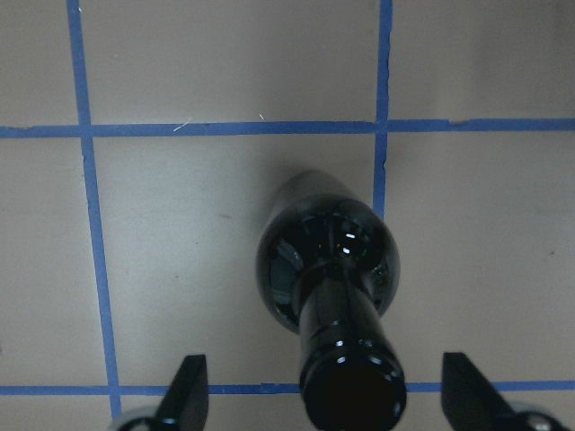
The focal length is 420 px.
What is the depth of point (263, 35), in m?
0.32
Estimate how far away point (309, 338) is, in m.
0.13
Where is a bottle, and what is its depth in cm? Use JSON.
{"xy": [328, 259], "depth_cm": 18.1}
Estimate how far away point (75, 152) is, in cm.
34.4
